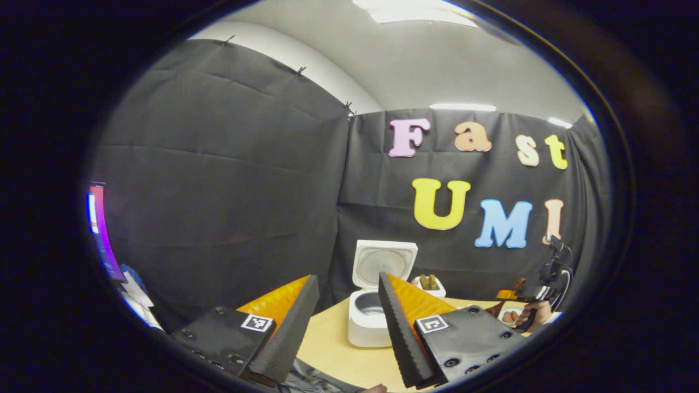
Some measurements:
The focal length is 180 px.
**Question:** Determine whether point [342, 72] is positioned at a distance of less than 51 in from the camera.
1: No 2: Yes
**Answer:** 1

**Question:** camera distance: point [366, 92] less than point [420, 225]?
1: Yes 2: No
**Answer:** 2

**Question:** Along the viewing direction, how far away is point [320, 188]?
1: 21 in 2: 46 in
**Answer:** 2

**Question:** So how far away from us is point [254, 223] in this picture?
1: 30 in 2: 18 in
**Answer:** 1

**Question:** distance camera point [421, 85]
1: 34 in 2: 16 in 3: 74 in
**Answer:** 3

**Question:** Estimate the distance between the camera and point [472, 135].
1: 11 in 2: 34 in 3: 60 in 4: 19 in
**Answer:** 2

